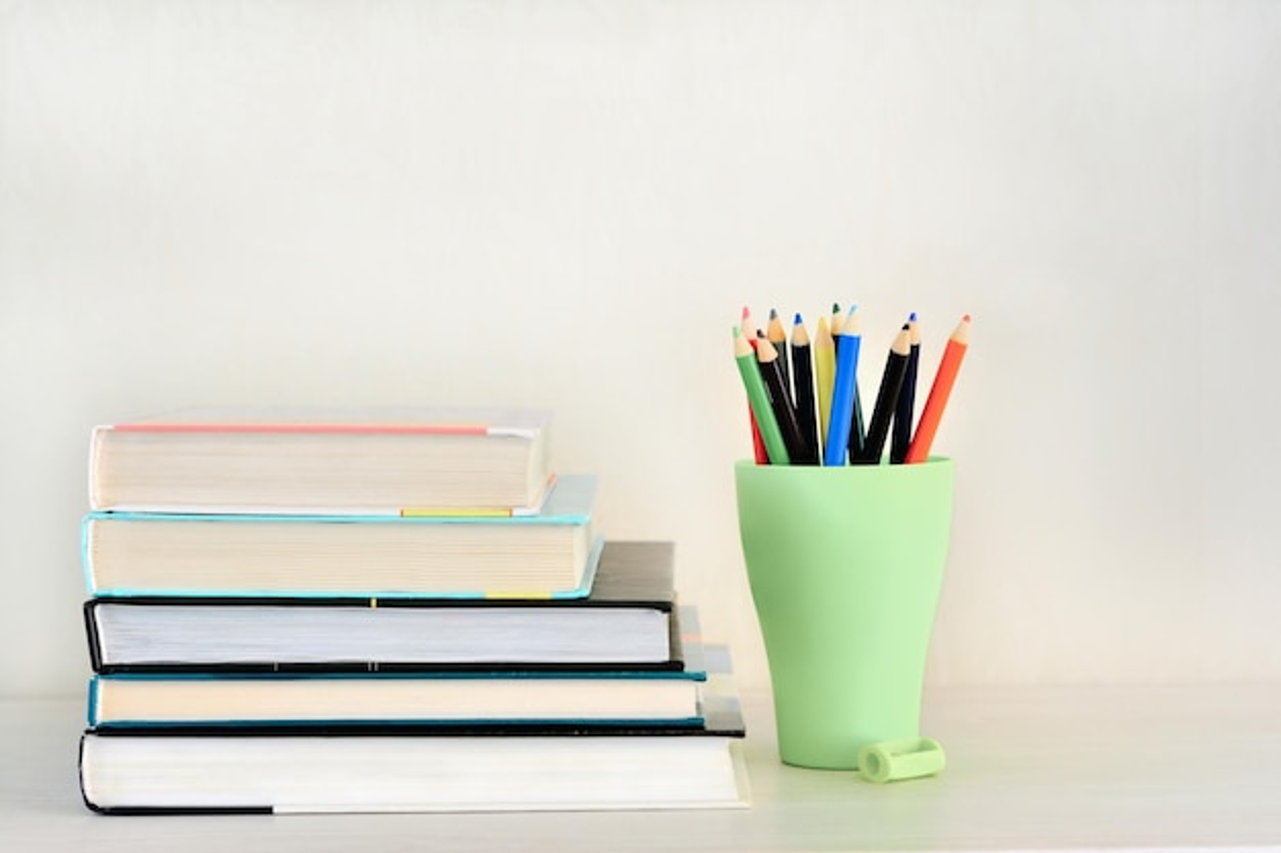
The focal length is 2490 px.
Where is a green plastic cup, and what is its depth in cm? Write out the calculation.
Position in the image: (846, 598)
Endpoints: (842, 766), (846, 467)
Apparent span = √((846 − 842)² + (766 − 467)²) = 299 px
Actual span ≈ 11.4 cm
Depth = focal length × actual span / apparent span = 2490 × 11.4 / 299 = 94.9 cm
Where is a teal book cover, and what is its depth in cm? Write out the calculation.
Position in the image: (348, 553)
Endpoints: (82, 557), (598, 545)
Apparent span = √((598 − 82)² + (557 − 545)²) = 516 px
Actual span ≈ 18.4 cm
Depth = focal length × actual span / apparent span = 2490 × 18.4 / 516 = 88.8 cm
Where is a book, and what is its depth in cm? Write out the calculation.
Position in the image: (416, 768)
Endpoints: (84, 774), (741, 761)
Apparent span = √((741 − 84)² + (774 − 761)²) = 657 px
Actual span ≈ 23.2 cm
Depth = focal length × actual span / apparent span = 2490 × 23.2 / 657 = 87.9 cm
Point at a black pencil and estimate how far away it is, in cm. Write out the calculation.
Position in the image: (805, 391)
Endpoints: (797, 316), (811, 463)
Apparent span = √((811 − 797)² + (463 − 316)²) = 148 px
Actual span ≈ 5.7 cm
Depth = focal length × actual span / apparent span = 2490 × 5.7 / 148 = 95.9 cm
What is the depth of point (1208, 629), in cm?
113.6
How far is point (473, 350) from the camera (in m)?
1.120
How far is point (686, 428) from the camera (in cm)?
112.5
